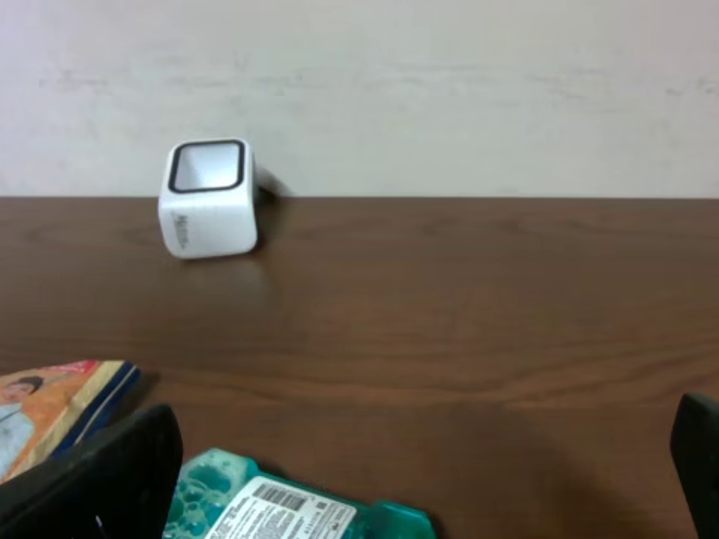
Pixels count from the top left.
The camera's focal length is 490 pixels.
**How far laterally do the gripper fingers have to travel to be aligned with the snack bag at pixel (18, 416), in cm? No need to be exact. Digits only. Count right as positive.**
-20

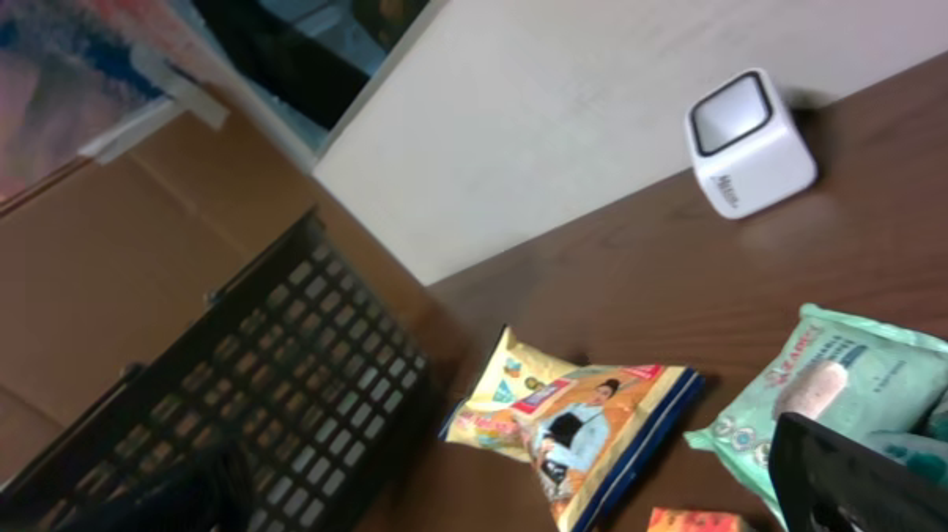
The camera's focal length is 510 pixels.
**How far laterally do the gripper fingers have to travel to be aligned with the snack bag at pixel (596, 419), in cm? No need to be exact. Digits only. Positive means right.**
6

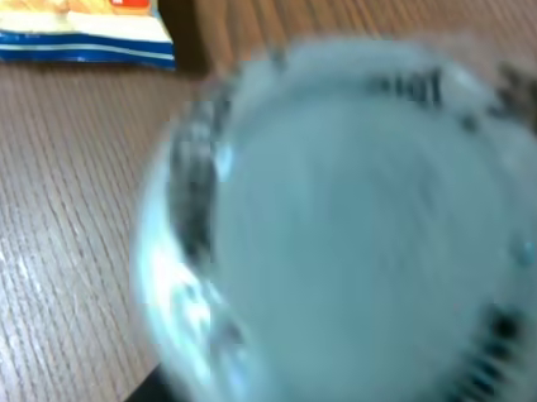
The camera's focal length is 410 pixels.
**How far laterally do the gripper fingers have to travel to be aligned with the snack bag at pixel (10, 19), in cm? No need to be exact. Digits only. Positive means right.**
-12

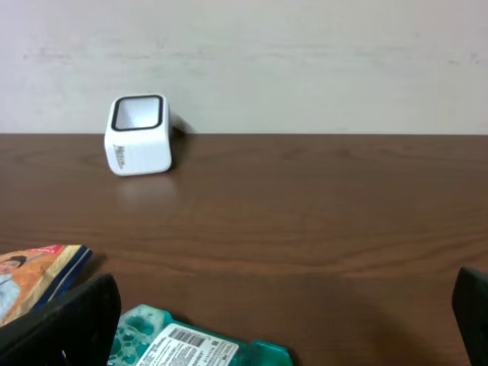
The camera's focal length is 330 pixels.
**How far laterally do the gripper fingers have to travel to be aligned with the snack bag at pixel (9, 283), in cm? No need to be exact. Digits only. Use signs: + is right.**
-20

